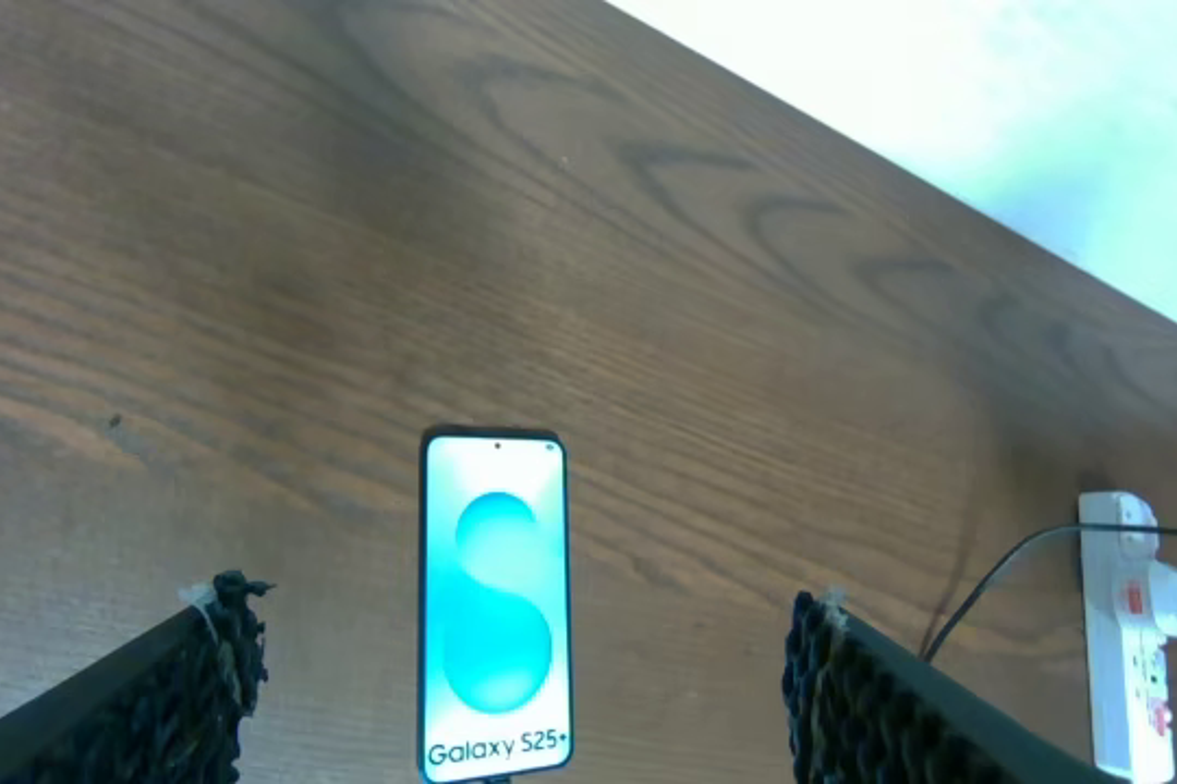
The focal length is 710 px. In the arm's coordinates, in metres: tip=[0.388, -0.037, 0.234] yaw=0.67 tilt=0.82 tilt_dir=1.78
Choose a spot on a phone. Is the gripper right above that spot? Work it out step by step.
Phone: pixel (495, 565)
Where the gripper would land: (286, 596)
Error right in the image ≈ 0.094 m
Error up in the image ≈ 0.015 m
Image right, in the arm's axes = (cos(yaw), sin(yaw)) = (cos(0.67), sin(0.67)) = (0.784, 0.621)
Image up, in the arm's axes = (-sin(yaw), cos(yaw)) = (-0.621, 0.784)
Move = error right · image right + error up · image up = 0.094 · (0.784, 0.621) + 0.015 · (-0.621, 0.784) = (0.064, 0.070) m
Target = tip + move = (0.388, -0.037) + (0.064, 0.070) = (0.452, 0.033) m
Distance to move = √(0.064² + 0.070²) = 0.095 m
Lined up (within 0.02 m)? 0.095 ≥ 0.02, so no
